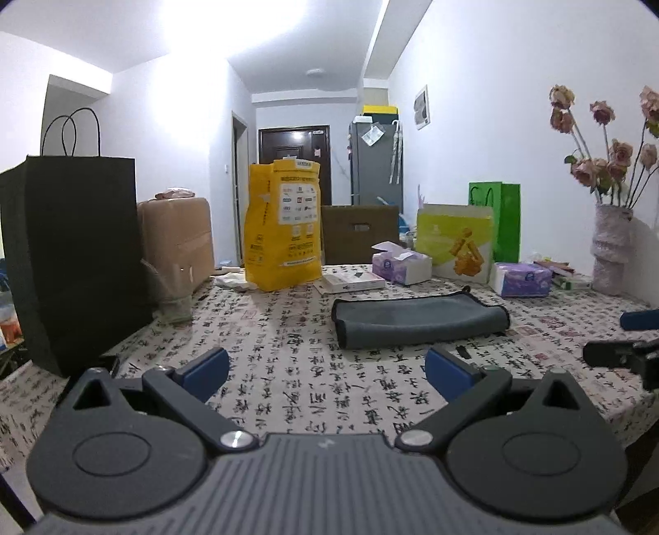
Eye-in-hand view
What is the distance between the camera and the calligraphy-print tablecloth near (288, 370), in cm?
Answer: Roughly 39 cm.
What is the distance between the camera and the grey towel near (418, 318), in cm?
Answer: Roughly 50 cm.
What is the distance between the camera and the black paper bag near (78, 255), in cm?
Answer: Roughly 35 cm.
What is the distance between the camera and the yellow bag near (284, 222), in cm?
Answer: Roughly 69 cm.
What is the distance between the camera and point (214, 118), in cm?
Answer: Roughly 280 cm.
What is the distance between the camera and point (487, 285), in cm?
Answer: Roughly 72 cm.
Estimate the real-world distance between the grey towel near (418, 318) and the yellow bag near (284, 222). Answer in cm.
Answer: Roughly 37 cm.
Let me know the depth of point (451, 151). Answer in cm.
Answer: Roughly 189 cm.
